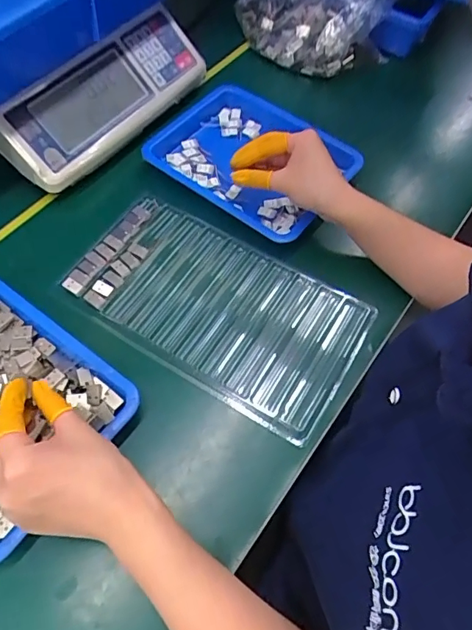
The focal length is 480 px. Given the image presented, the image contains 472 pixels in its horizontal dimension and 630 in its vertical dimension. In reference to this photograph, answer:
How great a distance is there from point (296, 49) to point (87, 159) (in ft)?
1.10

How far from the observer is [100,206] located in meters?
0.57

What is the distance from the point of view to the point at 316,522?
31.2 centimetres

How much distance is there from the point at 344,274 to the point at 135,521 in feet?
1.06

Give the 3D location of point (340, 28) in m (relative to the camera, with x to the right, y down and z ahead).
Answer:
(0.138, -0.377, 0.636)

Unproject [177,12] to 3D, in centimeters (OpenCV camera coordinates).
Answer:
(-7.7, -40.2, 64.1)

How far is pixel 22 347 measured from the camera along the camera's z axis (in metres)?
0.45

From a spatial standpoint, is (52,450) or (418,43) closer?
(52,450)

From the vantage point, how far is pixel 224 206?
54.5cm

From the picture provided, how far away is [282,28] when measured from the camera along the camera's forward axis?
2.209ft

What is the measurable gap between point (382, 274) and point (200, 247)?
0.641 ft

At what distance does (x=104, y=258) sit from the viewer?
0.51 meters

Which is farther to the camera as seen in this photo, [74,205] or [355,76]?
[355,76]

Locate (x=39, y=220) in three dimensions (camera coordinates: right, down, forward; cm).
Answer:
(-21.9, -10.6, 54.0)

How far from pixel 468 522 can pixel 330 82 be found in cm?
62.0

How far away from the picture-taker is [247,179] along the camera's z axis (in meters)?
0.49

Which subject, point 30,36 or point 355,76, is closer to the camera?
point 30,36

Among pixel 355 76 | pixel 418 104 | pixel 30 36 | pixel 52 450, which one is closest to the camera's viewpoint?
pixel 52 450

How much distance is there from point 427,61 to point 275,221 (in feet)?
1.39

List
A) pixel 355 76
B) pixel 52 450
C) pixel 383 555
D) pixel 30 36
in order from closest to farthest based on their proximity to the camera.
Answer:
pixel 383 555 < pixel 52 450 < pixel 30 36 < pixel 355 76

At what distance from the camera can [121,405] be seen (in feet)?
1.38

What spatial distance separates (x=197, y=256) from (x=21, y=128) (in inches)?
9.02

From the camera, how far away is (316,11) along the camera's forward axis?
0.66 meters
